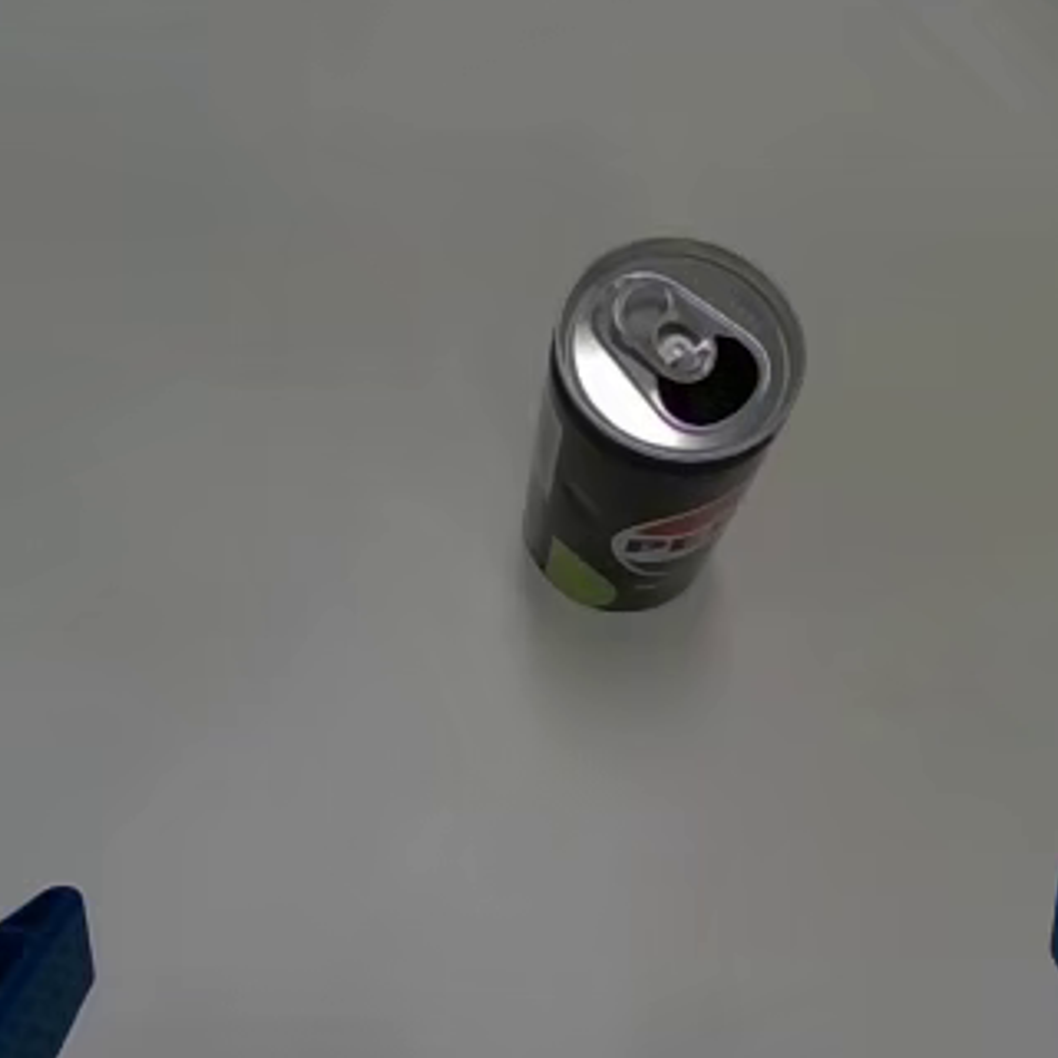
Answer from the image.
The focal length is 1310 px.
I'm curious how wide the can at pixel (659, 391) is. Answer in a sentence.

Edge to edge, the can at pixel (659, 391) spans 4.7 centimetres.

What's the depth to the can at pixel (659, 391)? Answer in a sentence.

Seen from the camera, the can at pixel (659, 391) lies at a depth of 26.3 centimetres.

